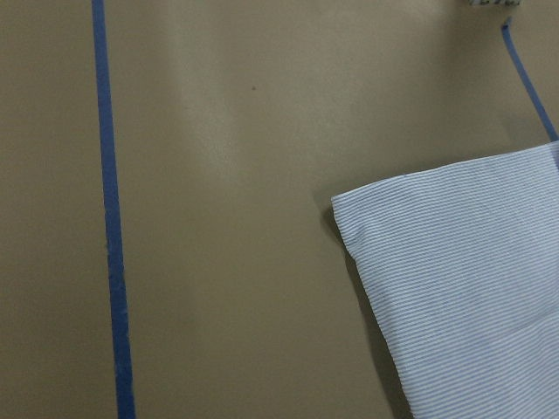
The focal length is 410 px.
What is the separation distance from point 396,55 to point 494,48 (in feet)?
0.366

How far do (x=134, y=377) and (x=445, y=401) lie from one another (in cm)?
19.9

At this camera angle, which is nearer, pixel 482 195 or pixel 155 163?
pixel 155 163

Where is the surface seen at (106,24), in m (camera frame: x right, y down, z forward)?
(-0.146, -0.159, 0.342)

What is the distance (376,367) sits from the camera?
0.905 ft

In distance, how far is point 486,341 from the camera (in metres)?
0.287

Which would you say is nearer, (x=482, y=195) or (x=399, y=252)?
(x=399, y=252)

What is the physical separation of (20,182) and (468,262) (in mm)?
334

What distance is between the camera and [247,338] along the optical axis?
10.56 inches

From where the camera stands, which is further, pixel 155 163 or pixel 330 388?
pixel 155 163

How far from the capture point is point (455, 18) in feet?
1.366

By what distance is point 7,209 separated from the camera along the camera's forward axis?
0.273m

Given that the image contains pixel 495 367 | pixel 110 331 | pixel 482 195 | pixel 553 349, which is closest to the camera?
pixel 110 331

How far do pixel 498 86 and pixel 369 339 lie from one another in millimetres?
280

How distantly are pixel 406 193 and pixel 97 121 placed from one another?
0.803 ft

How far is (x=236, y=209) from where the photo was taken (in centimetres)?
30.1

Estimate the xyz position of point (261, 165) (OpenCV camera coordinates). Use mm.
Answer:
(-14, -36, 318)

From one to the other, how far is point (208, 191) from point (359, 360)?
0.525 feet

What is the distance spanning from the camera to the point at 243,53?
1.168 feet

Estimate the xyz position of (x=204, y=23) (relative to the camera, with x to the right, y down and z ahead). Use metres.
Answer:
(-0.067, -0.168, 0.360)

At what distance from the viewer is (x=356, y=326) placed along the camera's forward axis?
0.931 feet

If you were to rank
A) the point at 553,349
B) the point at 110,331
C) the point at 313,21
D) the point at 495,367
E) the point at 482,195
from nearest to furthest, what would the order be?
the point at 110,331, the point at 495,367, the point at 553,349, the point at 482,195, the point at 313,21

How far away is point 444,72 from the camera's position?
38.8 centimetres
